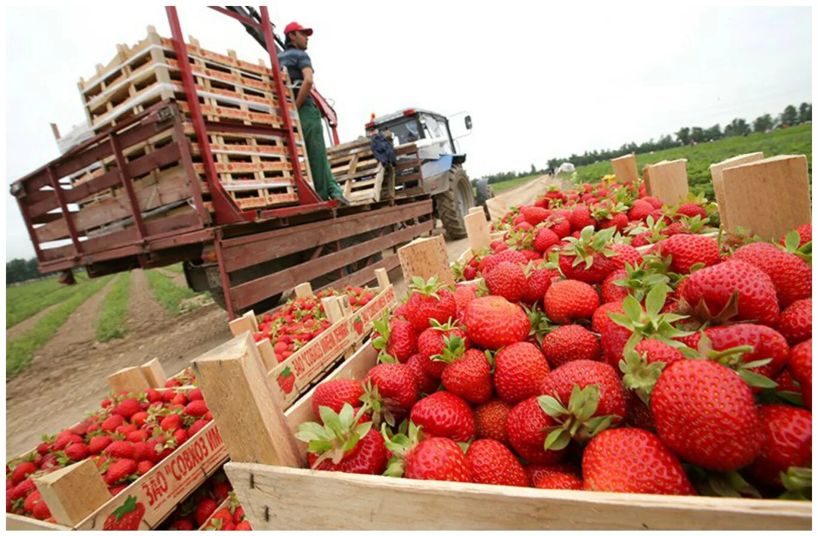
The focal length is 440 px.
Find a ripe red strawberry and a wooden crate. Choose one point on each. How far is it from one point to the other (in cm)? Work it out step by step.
Ripe red strawberry: at (632, 464), depth ≈ 17.7 cm
Wooden crate: at (409, 500), depth ≈ 19.1 cm
Gap across the image ≈ 9.2 cm
Depth gap = 19.1 - 17.7 = 1.4 cm
Distance = √(gap across the image² + depth gap²) = √(9.2² + 1.4²) = 9.3 cm
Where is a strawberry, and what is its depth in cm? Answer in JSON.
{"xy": [697, 408], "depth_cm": 16.7}
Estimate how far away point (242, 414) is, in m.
0.21
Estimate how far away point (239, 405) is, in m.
0.21
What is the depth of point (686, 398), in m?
0.17
